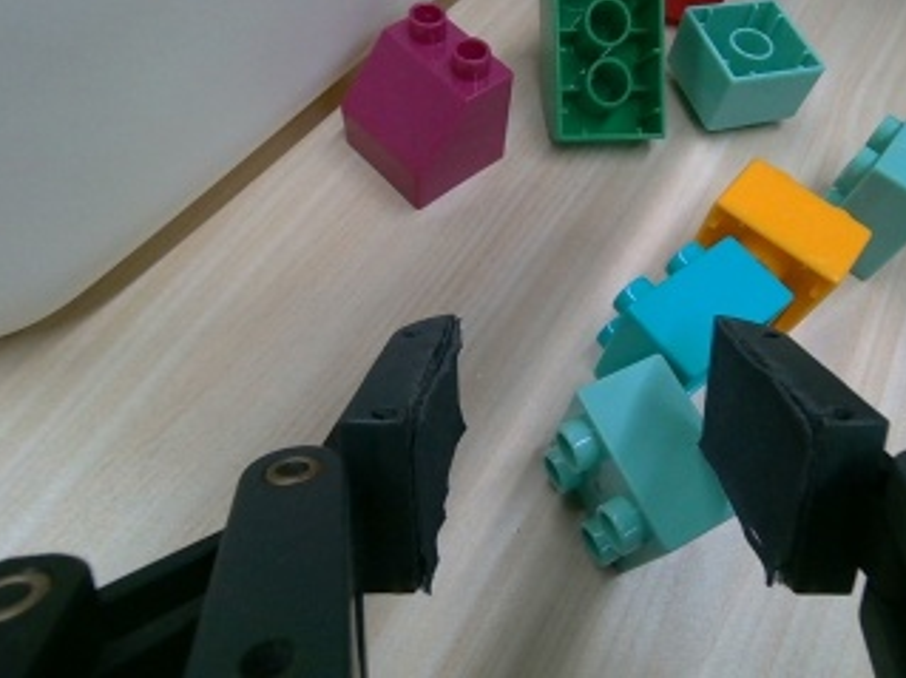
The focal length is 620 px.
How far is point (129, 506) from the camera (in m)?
0.122
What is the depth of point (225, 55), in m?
0.130
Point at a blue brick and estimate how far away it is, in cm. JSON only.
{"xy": [697, 310], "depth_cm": 12.3}
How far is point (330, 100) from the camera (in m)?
0.177
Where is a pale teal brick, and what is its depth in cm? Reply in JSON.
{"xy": [643, 460], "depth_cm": 10.8}
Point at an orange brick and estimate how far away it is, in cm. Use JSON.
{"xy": [785, 236], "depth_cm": 13.4}
